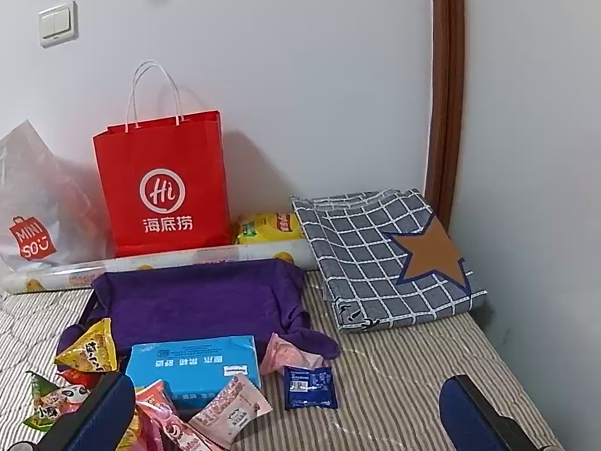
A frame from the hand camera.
### I need the red paper bag at (x=160, y=168) at the white plastic bag at (x=36, y=215). Do I move it left or right in the picture?
(a) right
(b) left
b

### If the robot picked up the red paper bag at (x=160, y=168), which horizontal direction would it need to carry it to reach the purple cloth at (x=255, y=295)?
(a) left
(b) right
b

### Ignoring horizontal offset, is the red paper bag at (x=160, y=168) down or up from the blue tissue pack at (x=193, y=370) in the frame?
(a) down
(b) up
b

### Which direction, right or left, gets the blue tissue pack over to the white plastic bag at (x=36, y=215)?
(a) left
(b) right
a

